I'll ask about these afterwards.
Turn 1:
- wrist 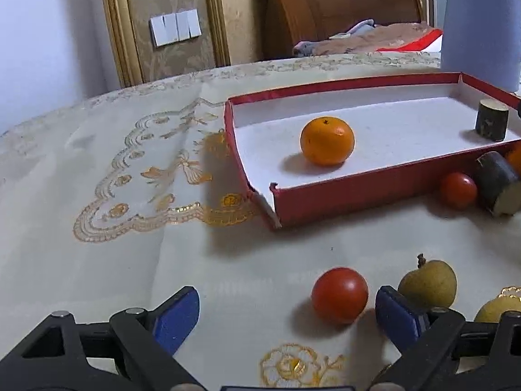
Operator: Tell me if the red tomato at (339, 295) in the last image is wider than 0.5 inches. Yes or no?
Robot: Yes.
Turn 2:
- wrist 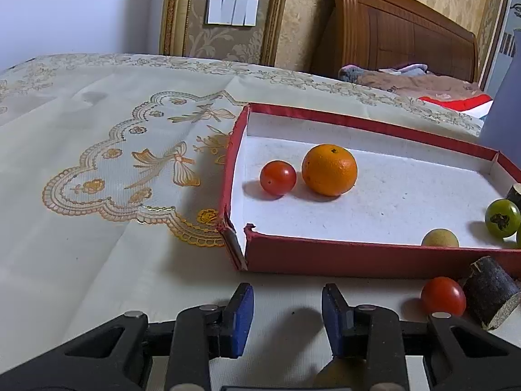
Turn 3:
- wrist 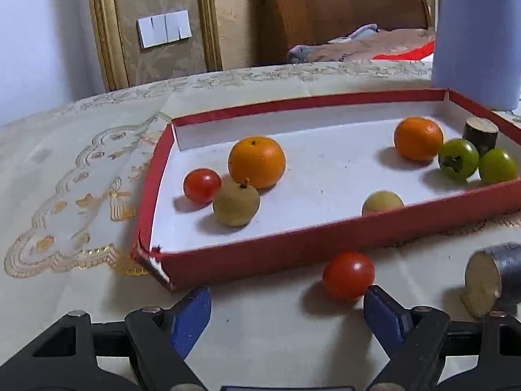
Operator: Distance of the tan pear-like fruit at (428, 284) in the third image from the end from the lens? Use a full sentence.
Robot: The distance from the camera to the tan pear-like fruit at (428, 284) in the third image from the end is 5.6 inches.
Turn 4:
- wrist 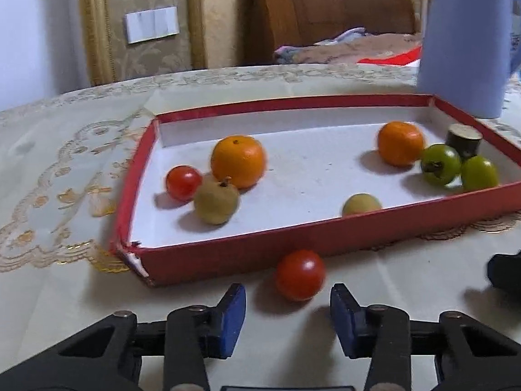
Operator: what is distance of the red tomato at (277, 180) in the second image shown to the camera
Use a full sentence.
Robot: The camera's distance to the red tomato at (277, 180) in the second image shown comes out to 9.5 inches.
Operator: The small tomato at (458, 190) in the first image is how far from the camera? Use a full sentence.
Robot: From the lens, the small tomato at (458, 190) in the first image is about 8.3 inches away.
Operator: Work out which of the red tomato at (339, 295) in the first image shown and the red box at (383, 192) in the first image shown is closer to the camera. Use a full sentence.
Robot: Checking the red tomato at (339, 295) in the first image shown against the red box at (383, 192) in the first image shown, the one with less depth is the red tomato.
